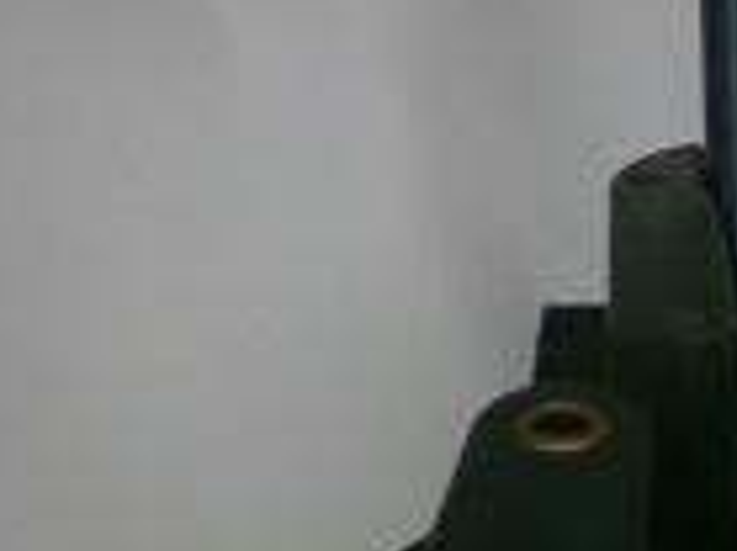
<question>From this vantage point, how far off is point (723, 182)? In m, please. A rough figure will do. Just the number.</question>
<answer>0.09</answer>
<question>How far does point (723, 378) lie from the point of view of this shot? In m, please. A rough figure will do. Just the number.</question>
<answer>0.07</answer>
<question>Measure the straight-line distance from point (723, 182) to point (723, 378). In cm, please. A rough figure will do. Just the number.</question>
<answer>2</answer>
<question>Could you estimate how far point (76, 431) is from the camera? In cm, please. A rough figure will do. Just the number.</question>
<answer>15</answer>
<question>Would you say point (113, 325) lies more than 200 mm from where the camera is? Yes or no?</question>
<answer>no</answer>
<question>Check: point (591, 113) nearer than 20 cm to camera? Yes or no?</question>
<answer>yes</answer>
